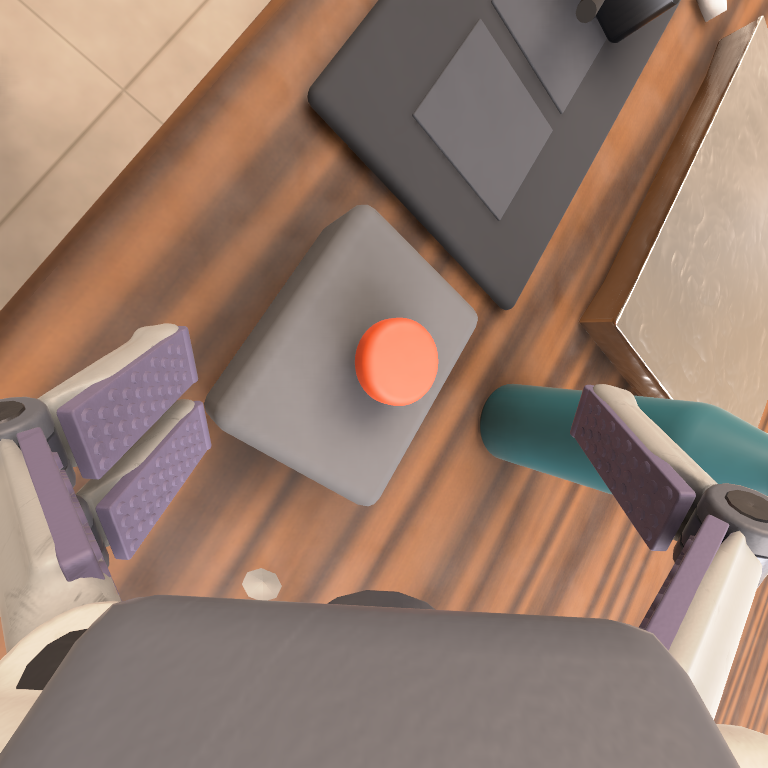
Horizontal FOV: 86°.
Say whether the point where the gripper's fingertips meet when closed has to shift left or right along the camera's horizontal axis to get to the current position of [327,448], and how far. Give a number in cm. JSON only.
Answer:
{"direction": "left", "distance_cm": 2.6}

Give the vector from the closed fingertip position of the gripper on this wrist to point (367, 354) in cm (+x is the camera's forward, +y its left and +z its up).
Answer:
(2.5, 0.8, 1.6)

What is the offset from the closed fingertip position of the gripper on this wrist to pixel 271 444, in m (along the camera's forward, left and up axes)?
(0.038, 0.048, -0.020)

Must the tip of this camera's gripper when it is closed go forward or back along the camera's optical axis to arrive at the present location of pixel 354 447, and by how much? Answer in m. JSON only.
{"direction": "forward", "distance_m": 0.056}

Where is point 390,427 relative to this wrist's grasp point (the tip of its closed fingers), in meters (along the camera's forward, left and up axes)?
(0.065, -0.002, -0.016)

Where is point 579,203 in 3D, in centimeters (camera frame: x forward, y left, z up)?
(32.7, -15.5, 14.3)

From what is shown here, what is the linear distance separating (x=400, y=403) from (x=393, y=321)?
3.3 cm

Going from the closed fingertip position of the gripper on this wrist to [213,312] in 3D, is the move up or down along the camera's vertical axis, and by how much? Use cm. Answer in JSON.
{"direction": "up", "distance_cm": 4.0}

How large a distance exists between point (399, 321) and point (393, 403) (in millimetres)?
33

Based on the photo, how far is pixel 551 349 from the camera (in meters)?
0.324

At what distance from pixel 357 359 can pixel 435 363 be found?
0.110 ft

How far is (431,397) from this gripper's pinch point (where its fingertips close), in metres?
0.080

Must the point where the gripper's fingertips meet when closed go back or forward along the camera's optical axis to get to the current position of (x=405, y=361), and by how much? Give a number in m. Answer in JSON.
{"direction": "forward", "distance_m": 0.032}

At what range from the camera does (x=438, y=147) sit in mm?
243

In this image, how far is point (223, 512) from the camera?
211 mm

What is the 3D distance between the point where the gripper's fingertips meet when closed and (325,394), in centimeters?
5.5

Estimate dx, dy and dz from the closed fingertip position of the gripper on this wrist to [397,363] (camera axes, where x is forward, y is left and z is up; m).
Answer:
(0.030, -0.004, 0.013)

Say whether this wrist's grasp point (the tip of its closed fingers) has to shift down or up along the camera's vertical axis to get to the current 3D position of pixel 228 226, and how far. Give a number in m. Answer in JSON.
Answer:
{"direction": "up", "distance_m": 0.082}

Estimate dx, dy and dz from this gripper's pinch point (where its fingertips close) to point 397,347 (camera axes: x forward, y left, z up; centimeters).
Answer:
(3.0, -0.4, 1.9)

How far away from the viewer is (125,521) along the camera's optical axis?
0.098 m
